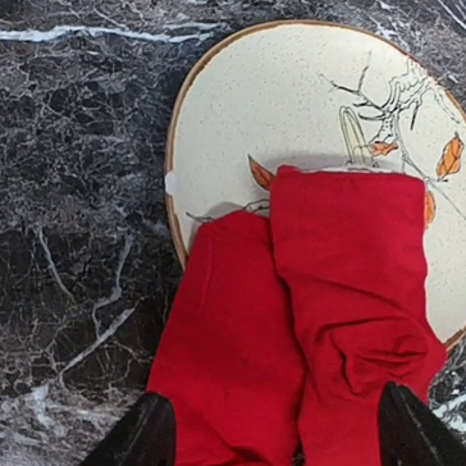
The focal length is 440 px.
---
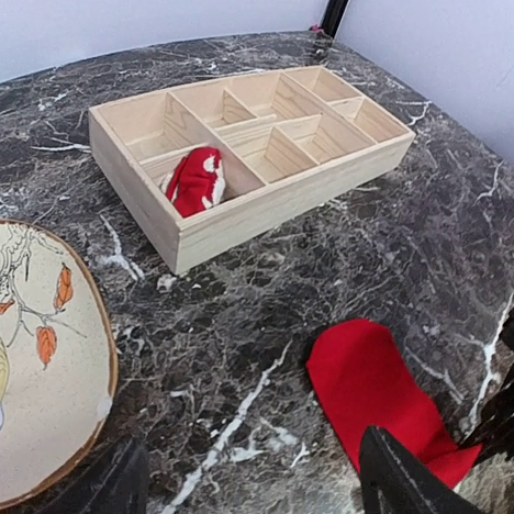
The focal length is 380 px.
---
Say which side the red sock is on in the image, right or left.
right
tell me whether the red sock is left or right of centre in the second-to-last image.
right
